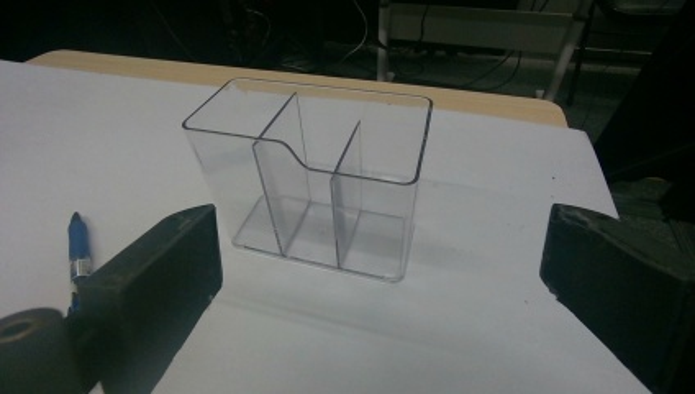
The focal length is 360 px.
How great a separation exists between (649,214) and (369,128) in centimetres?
133.4

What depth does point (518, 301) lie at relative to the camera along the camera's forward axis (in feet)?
0.729

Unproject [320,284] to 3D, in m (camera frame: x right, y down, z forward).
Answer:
(-0.017, 0.058, 0.235)

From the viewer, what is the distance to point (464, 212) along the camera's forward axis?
0.911 ft

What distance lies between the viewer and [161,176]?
1.054 ft

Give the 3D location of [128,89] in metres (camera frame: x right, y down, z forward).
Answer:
(-0.277, -0.135, 0.449)

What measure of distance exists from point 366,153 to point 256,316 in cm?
12.6

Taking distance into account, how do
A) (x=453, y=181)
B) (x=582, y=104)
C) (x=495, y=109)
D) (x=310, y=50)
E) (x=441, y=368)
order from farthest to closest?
(x=310, y=50) → (x=582, y=104) → (x=495, y=109) → (x=453, y=181) → (x=441, y=368)

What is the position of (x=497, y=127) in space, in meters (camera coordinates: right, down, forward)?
(0.152, -0.070, 0.359)

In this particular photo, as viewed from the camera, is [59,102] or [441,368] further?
[59,102]

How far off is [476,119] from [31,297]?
1.304 ft

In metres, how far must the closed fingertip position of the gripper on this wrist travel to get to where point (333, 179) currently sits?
0.074

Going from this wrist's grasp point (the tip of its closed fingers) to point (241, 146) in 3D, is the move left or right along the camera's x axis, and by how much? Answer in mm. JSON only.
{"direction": "left", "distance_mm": 64}

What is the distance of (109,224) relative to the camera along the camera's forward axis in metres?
0.280

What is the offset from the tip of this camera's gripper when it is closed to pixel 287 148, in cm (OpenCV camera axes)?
(-3.8, -3.0, 6.4)

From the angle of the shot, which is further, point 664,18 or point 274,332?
point 664,18

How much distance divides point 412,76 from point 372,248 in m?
1.743

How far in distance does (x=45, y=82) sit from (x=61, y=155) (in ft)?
0.653

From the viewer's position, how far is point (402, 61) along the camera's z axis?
6.351 ft

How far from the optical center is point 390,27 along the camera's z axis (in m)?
1.584

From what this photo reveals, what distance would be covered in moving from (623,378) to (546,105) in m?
0.327

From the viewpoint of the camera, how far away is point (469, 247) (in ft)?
0.834

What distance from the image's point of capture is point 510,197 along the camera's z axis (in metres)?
0.288

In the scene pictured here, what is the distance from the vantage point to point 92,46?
1275 mm

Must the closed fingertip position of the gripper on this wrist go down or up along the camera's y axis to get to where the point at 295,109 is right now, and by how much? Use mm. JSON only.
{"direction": "up", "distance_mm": 63}

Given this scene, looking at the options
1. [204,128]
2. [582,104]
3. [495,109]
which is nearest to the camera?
[204,128]

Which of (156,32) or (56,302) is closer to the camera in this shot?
(56,302)
